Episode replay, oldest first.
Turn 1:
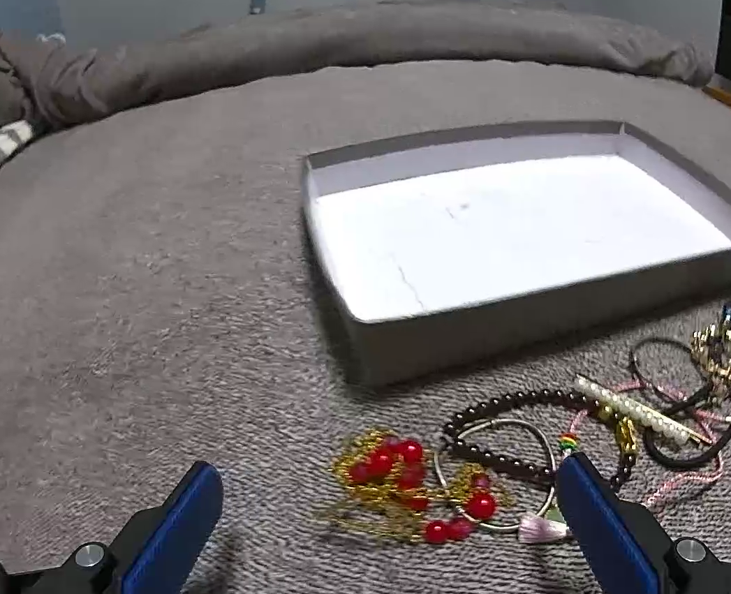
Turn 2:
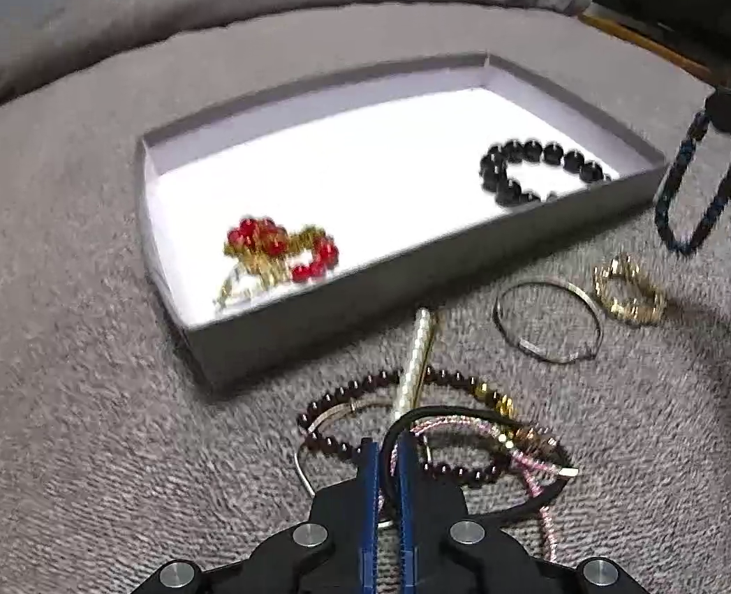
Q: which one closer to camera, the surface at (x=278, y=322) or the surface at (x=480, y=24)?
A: surface at (x=278, y=322)
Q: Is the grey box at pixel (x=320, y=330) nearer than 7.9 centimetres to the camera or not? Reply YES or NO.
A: NO
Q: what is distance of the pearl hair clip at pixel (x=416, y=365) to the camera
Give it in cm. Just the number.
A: 15.7
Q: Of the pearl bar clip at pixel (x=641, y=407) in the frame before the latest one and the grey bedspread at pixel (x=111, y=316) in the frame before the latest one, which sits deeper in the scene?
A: grey bedspread
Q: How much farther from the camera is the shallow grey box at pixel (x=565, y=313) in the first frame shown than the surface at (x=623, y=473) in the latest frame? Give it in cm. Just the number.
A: 4.9
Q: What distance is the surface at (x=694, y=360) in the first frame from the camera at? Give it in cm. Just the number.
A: 16.2
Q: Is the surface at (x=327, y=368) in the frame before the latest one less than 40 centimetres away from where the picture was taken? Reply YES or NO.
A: YES
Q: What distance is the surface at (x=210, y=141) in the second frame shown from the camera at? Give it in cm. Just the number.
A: 26.6
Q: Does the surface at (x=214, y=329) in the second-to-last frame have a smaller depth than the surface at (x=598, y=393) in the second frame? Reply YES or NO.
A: NO
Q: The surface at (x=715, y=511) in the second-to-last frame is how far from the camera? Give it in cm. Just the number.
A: 10.4
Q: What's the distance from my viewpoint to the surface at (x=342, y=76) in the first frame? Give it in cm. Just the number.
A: 63.4
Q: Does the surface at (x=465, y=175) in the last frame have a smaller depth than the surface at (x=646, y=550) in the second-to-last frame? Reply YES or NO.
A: NO
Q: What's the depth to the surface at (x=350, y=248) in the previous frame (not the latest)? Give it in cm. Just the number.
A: 25.4
